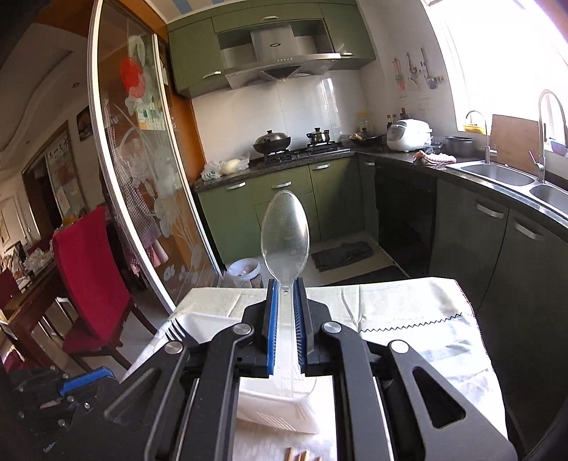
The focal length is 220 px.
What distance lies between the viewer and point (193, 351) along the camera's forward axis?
0.232 ft

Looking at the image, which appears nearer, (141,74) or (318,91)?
(141,74)

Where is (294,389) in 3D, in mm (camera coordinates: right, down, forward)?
(16, 207, 238)

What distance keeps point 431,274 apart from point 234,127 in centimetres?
199.7

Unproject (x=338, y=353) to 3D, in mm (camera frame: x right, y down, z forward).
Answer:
(19, 41, 66)

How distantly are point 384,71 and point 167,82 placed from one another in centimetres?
181.3

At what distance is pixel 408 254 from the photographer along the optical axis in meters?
1.177

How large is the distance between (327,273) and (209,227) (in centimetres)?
99.3

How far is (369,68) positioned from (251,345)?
235.8cm

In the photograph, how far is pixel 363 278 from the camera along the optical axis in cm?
142.7

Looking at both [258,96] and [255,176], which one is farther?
[258,96]

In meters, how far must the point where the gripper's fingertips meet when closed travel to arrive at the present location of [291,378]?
0.208

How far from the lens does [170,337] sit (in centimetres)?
37.0

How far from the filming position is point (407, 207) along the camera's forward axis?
42.29 inches

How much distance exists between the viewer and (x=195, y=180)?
165.1 cm

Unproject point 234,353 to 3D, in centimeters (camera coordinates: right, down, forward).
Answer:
(-1.7, 4.2, 6.8)

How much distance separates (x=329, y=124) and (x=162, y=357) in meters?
2.262

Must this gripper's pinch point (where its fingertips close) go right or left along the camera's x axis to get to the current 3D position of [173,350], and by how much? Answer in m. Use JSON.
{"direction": "left", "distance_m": 0.041}

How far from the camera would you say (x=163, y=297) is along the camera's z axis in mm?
857

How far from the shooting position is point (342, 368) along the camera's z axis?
2.26 inches

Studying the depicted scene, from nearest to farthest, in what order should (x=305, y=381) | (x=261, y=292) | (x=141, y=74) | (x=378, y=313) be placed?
(x=305, y=381) → (x=378, y=313) → (x=261, y=292) → (x=141, y=74)

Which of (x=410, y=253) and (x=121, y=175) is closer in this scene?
(x=121, y=175)

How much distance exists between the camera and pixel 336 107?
1.886m

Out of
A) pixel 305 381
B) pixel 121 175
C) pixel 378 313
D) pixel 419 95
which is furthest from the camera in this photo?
pixel 419 95

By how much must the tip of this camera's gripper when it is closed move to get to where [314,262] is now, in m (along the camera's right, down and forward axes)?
(0.263, 0.193, 1.631)

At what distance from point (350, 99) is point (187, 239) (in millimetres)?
2001

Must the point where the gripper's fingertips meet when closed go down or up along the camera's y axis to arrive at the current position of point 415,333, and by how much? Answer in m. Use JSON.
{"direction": "down", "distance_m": 0.117}
